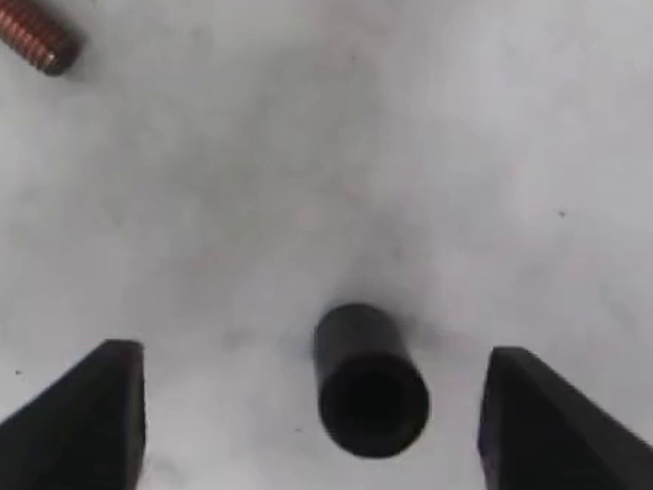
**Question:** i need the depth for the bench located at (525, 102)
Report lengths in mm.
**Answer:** roughly 143 mm

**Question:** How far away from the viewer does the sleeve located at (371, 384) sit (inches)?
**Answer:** roughly 4.9 in

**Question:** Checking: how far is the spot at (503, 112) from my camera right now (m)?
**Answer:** roughly 0.143 m

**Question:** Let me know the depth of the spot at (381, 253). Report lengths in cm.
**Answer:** roughly 14.6 cm

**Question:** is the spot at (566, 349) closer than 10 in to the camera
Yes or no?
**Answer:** yes

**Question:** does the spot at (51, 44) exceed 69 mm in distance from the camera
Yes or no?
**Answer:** yes

